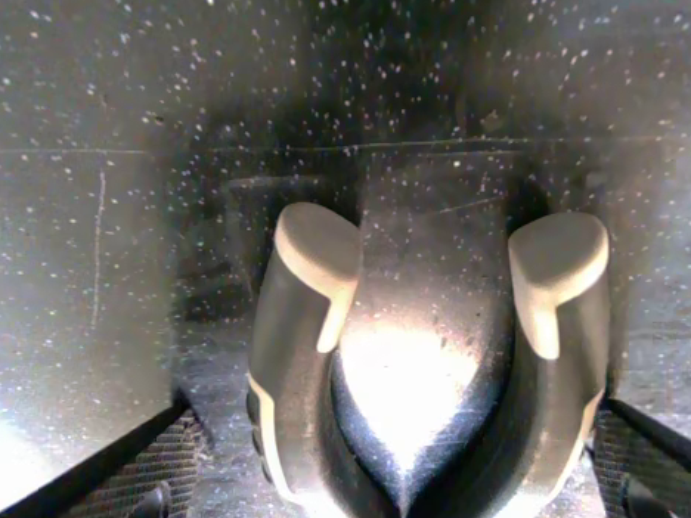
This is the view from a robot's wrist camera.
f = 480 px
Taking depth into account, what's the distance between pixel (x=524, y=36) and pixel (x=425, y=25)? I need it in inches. The distance is about 0.5 inches.
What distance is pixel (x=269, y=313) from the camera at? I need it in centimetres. The depth is 7.4 centimetres.
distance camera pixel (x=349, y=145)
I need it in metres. About 0.069 metres.
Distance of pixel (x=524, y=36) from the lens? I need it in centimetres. Approximately 6.1 centimetres.
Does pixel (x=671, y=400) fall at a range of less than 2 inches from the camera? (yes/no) no
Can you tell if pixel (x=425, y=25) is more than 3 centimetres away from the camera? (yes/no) yes
